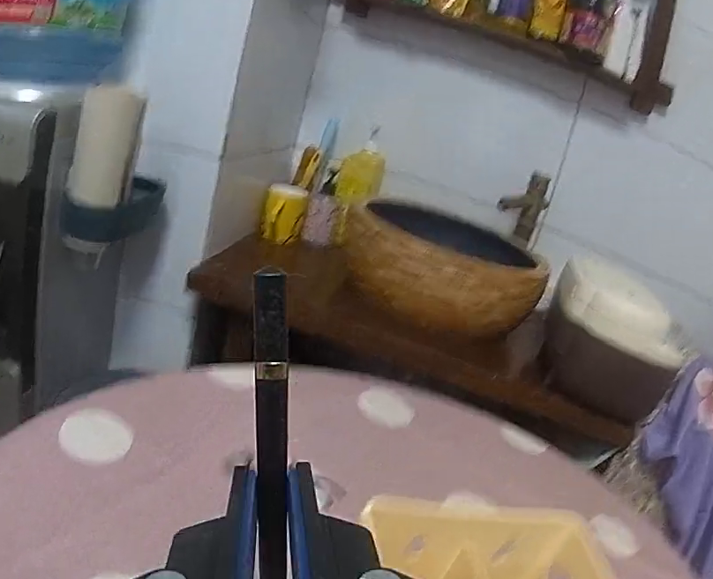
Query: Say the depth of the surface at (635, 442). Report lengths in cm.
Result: The camera is 80.5 centimeters from the surface at (635, 442).
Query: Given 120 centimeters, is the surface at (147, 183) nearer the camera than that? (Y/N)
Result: Y
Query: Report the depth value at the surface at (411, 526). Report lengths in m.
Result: 0.271 meters from the camera.
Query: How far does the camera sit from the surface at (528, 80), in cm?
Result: It's roughly 110.8 centimeters from the lens.
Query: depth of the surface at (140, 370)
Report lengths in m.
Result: It's about 1.025 meters away.
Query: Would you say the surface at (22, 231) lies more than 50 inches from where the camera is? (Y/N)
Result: N
